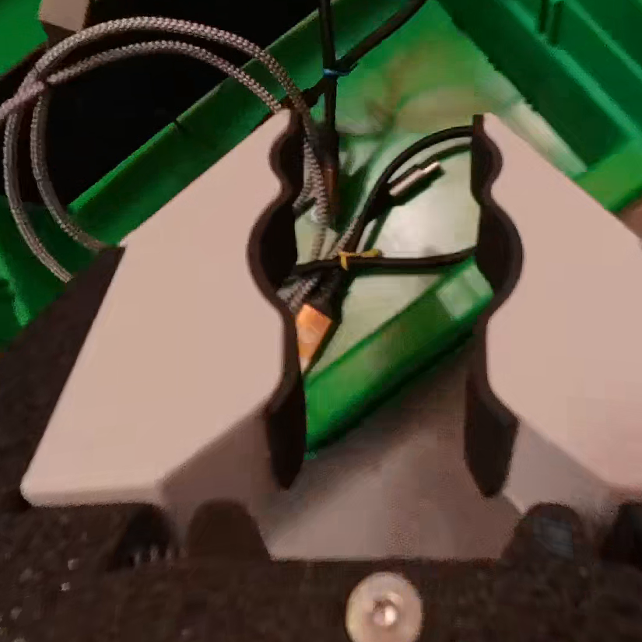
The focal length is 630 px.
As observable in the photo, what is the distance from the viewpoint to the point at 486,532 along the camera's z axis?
22.9 centimetres

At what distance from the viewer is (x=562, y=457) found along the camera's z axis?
0.224 feet

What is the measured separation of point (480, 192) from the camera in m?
0.102

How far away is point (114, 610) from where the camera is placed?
0.059 m

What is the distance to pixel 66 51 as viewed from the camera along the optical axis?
0.628 feet

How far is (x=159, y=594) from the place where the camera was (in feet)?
0.194

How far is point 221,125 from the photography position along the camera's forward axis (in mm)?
267
